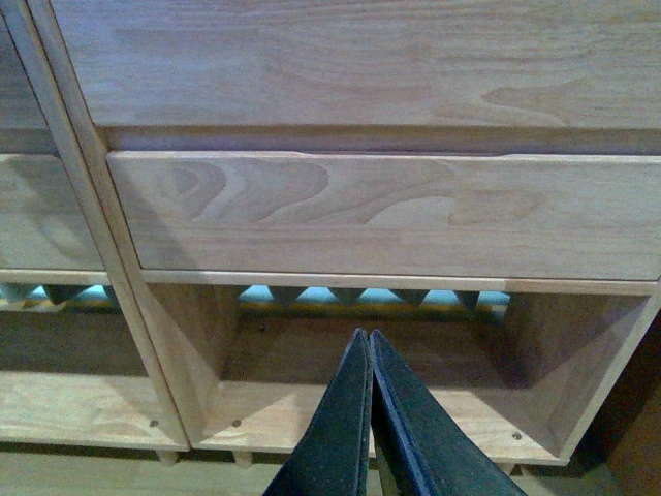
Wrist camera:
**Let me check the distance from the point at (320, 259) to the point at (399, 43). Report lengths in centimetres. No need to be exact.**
around 22 centimetres

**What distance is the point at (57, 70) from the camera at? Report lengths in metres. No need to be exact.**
around 0.33 metres

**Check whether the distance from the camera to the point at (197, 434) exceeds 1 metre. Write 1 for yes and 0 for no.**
0

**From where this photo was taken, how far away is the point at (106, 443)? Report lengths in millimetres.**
around 692 millimetres

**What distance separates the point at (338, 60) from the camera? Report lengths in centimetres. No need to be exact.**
around 32 centimetres

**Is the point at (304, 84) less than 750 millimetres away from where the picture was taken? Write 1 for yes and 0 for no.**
1

